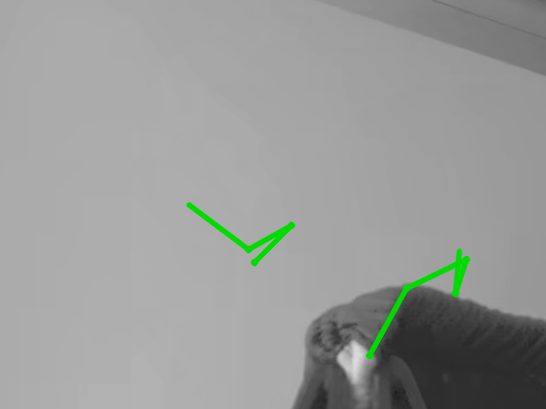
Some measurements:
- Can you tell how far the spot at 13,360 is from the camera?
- 581 mm
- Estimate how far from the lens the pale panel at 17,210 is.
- 496 mm
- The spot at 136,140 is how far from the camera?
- 439 mm
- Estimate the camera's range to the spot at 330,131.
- 392 mm
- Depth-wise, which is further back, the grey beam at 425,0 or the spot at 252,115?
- the spot at 252,115
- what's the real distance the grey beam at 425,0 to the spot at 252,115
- 129 mm
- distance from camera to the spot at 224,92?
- 403 mm
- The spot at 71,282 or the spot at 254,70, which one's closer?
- the spot at 254,70
